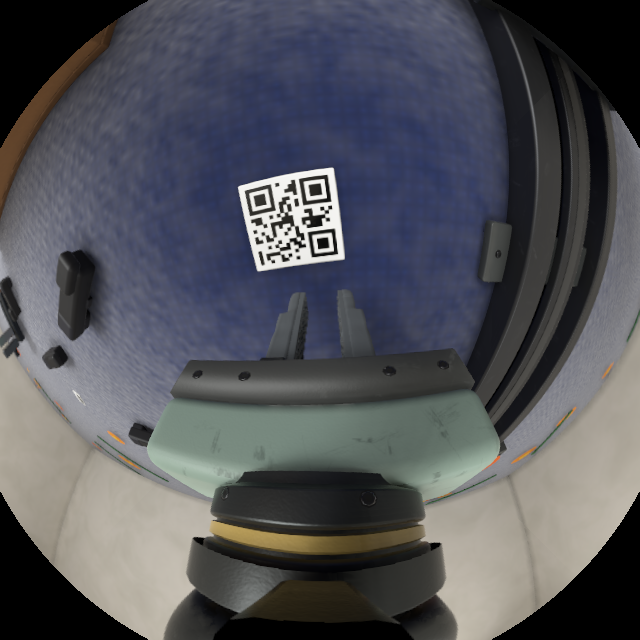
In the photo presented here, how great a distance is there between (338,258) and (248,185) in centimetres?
9.4

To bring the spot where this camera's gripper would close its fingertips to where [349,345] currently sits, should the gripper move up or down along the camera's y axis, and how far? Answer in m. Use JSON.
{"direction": "down", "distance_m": 0.025}

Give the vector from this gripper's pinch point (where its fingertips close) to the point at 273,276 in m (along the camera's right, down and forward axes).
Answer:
(-0.042, -0.025, 0.021)

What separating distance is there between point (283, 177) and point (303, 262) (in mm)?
71

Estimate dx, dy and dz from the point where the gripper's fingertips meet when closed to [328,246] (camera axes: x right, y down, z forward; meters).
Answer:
(0.005, -0.045, 0.004)

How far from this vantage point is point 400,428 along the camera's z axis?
0.051 metres

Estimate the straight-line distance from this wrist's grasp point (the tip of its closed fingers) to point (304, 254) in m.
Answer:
0.043

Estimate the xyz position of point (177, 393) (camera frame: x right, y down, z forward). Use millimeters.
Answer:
(-52, 27, 65)

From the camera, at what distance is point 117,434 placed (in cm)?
53.2

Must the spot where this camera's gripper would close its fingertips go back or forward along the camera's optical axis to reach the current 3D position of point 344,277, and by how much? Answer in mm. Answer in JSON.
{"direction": "forward", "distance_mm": 21}

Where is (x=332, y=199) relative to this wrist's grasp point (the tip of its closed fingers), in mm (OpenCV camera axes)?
(7, -77, -17)

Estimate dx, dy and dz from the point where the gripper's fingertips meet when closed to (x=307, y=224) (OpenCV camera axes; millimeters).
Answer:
(-11, -61, -6)

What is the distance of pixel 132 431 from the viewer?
363 millimetres

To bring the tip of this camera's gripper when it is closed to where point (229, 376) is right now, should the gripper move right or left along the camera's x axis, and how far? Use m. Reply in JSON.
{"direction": "left", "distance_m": 0.035}

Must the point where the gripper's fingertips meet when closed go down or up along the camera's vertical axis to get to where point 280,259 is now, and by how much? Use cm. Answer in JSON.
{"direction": "up", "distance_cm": 3.7}

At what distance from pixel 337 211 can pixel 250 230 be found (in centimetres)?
7.0

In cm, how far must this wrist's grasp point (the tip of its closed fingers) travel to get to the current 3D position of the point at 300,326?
4.4

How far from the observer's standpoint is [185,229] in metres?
0.159

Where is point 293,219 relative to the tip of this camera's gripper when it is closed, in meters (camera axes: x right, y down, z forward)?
(-0.022, -0.064, -0.008)

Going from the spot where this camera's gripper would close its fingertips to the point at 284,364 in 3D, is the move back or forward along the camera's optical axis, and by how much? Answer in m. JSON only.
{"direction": "back", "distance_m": 0.086}
